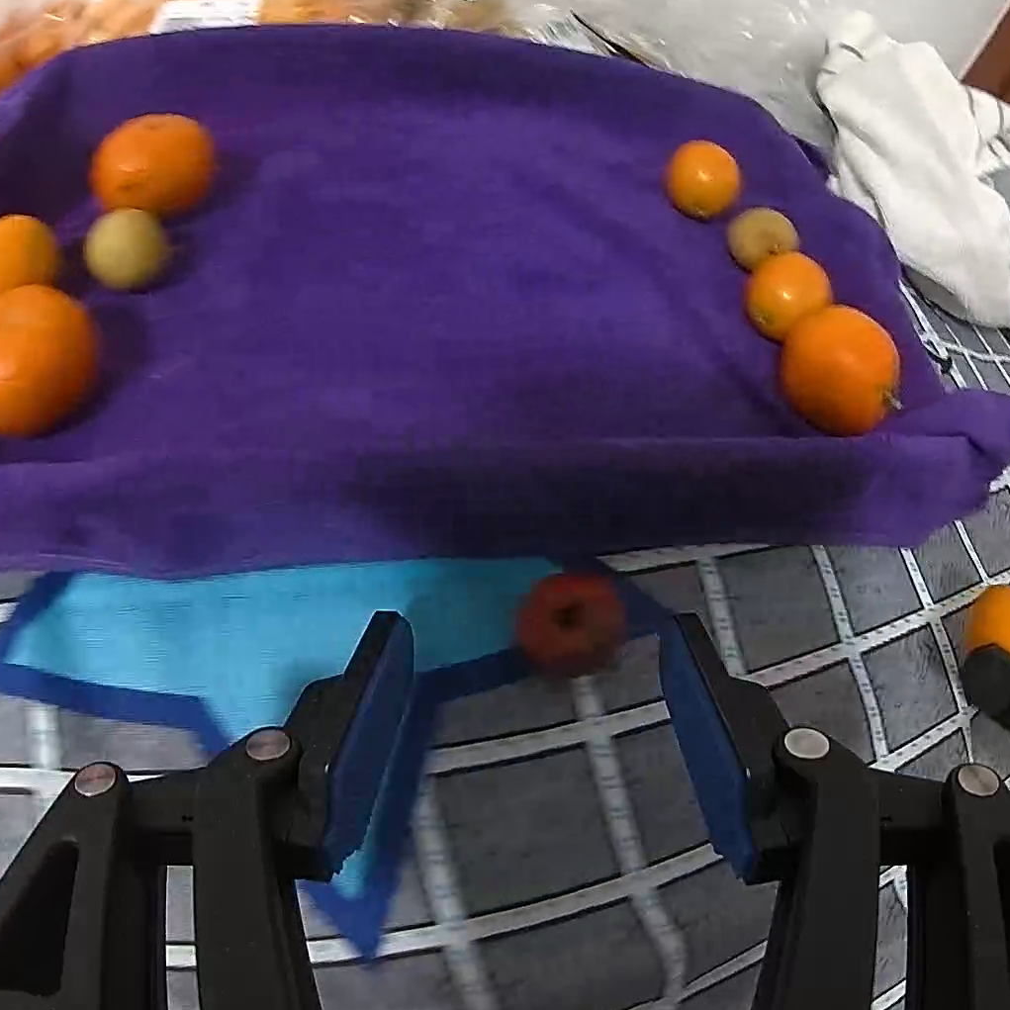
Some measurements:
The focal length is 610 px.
What depth does the camera see the small dark red fruit at (cm)?
Answer:
About 12.5 centimetres
What's the small dark red fruit's width (cm)?
Answer:
About 2.4 centimetres
Along the viewing direction, how far away is the purple cloth (cm)?
Answer:
About 16.8 centimetres
